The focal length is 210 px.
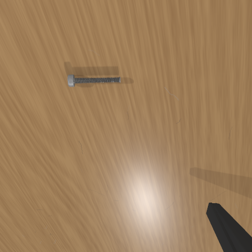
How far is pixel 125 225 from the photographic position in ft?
0.715

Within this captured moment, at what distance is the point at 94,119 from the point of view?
0.507ft

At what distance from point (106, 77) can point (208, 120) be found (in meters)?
0.084

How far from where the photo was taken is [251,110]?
0.537 feet

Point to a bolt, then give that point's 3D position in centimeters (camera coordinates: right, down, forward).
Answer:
[89,80], at (-2.3, -2.9, 13.5)

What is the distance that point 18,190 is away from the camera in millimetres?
182

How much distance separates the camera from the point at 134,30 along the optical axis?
12.8 centimetres

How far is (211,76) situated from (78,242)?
0.205m

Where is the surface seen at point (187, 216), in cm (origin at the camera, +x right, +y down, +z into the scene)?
(6.1, 9.0, 21.8)

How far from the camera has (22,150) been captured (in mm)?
162

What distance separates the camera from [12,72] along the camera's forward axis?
0.132 metres

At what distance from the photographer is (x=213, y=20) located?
0.427ft

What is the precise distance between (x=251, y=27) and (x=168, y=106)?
6.7 cm

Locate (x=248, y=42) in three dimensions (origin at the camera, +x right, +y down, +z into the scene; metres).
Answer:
(0.076, -0.052, 0.139)
